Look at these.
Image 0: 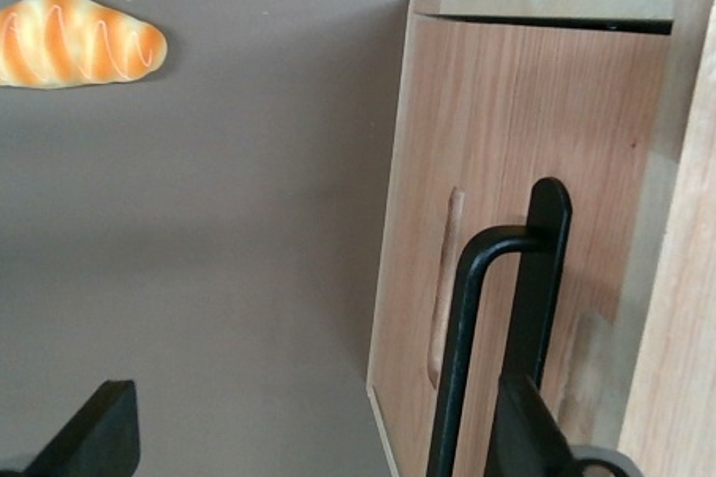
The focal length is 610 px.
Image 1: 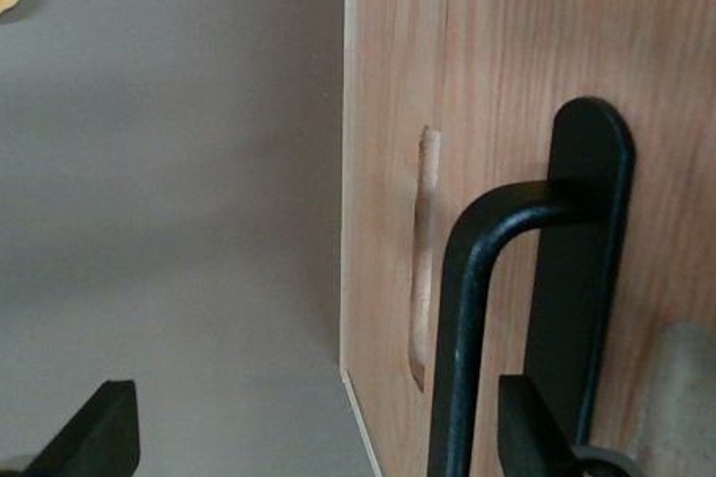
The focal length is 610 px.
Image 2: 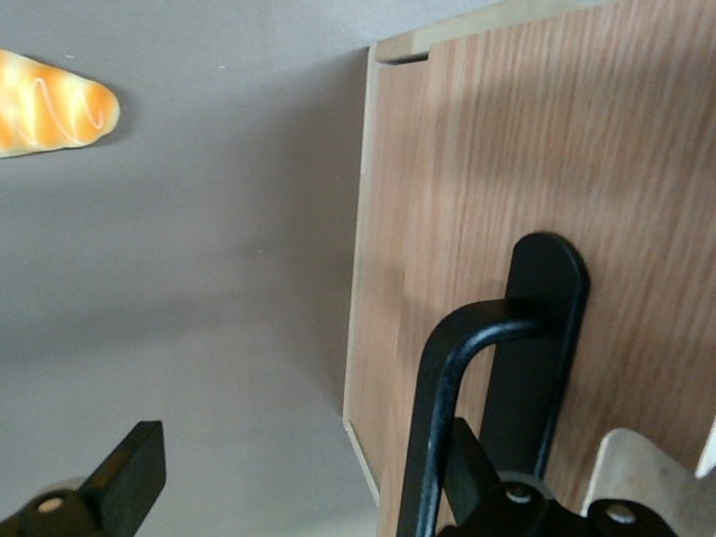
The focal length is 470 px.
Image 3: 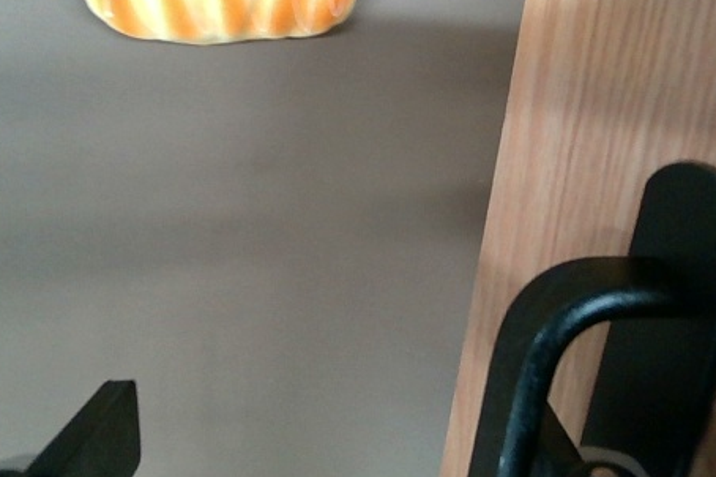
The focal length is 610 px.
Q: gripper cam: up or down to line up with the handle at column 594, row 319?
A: up
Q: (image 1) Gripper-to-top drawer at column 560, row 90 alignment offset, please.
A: right by 6.3 cm / up by 7.1 cm
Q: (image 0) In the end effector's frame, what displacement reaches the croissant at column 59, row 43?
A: left by 18.3 cm / up by 9.0 cm / forward by 25.5 cm
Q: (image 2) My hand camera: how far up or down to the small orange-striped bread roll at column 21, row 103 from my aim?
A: up by 12.2 cm
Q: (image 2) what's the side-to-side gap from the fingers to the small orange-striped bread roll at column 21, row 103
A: left by 17.3 cm
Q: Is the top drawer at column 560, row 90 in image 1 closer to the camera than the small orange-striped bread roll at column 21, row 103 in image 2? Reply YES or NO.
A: YES
